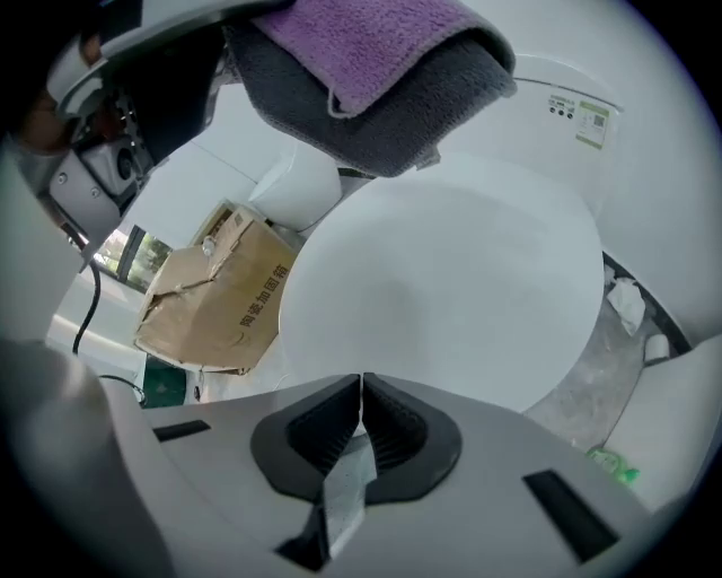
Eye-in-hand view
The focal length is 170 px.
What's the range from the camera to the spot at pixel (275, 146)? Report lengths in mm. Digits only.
1141
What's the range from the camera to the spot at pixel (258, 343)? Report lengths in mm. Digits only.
796
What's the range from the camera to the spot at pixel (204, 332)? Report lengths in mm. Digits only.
571
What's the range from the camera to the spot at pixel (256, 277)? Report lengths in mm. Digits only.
660
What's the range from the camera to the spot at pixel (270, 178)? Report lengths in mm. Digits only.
891
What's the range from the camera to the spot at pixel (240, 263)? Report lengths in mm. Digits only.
593
